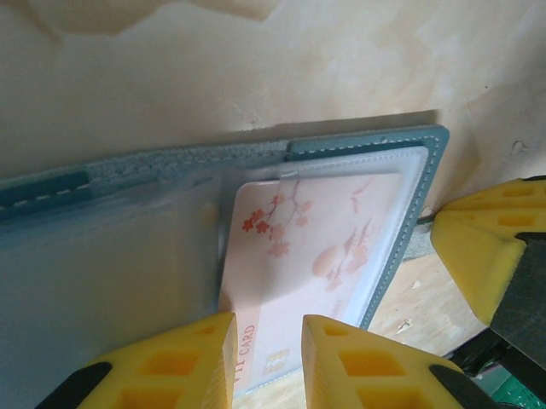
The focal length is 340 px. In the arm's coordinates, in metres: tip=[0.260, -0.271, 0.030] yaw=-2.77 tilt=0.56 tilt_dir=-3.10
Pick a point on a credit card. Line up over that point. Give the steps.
Credit card: at (316, 246)
Spot straight below the gripper: (255, 308)
Error right in the image ≈ 0.019 m
Error up in the image ≈ 0.016 m
Image right, in the arm's axes = (cos(yaw), sin(yaw)) = (cos(-2.77), sin(-2.77)) = (-0.932, -0.363)
Image up, in the arm's axes = (-sin(yaw), cos(yaw)) = (0.363, -0.932)
Move = error right * image right + error up * image up = 0.019 * (-0.932, -0.363) + 0.016 * (0.363, -0.932) = (-0.012, -0.022) m
New position = tip + move = (0.260, -0.271) + (-0.012, -0.022) = (0.248, -0.293) m
Length of the move = sqrt((-0.012)^2 + (-0.022)^2) = 0.025 m
Lined up to begin with (within 0.02 m)? 0.025 >= 0.02, so no
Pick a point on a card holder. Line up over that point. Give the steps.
Card holder: at (367, 143)
Spot straight below the gripper: (255, 308)
Error right in the image ≈ 0.035 m
Error up in the image ≈ 0.045 m
Image right, in the arm's axes = (cos(yaw), sin(yaw)) = (cos(-2.77), sin(-2.77)) = (-0.932, -0.363)
Image up, in the arm's axes = (-sin(yaw), cos(yaw)) = (0.363, -0.932)
Move = error right * image right + error up * image up = 0.035 * (-0.932, -0.363) + 0.045 * (0.363, -0.932) = (-0.016, -0.055) m
New position = tip + move = (0.260, -0.271) + (-0.016, -0.055) = (0.244, -0.326) m
Length of the move = sqrt((-0.016)^2 + (-0.055)^2) = 0.057 m
Lined up to begin with (within 0.02 m)? 0.057 >= 0.02, so no
